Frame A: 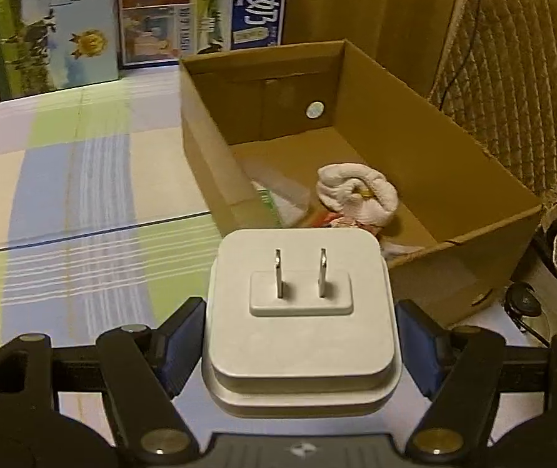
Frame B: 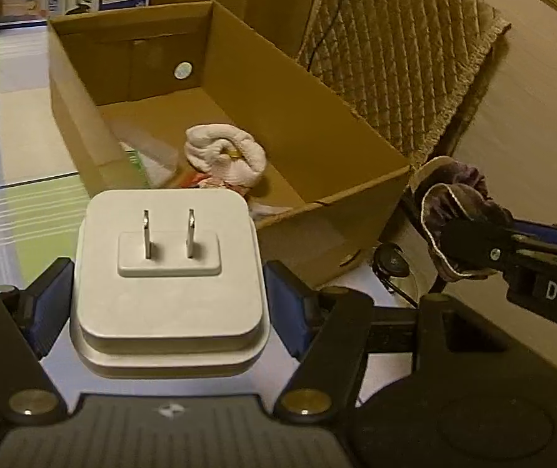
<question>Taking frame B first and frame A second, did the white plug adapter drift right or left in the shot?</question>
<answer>Right</answer>
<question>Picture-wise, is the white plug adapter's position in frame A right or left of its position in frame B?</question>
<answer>Right</answer>
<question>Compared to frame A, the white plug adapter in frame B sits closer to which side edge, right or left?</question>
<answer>Left</answer>
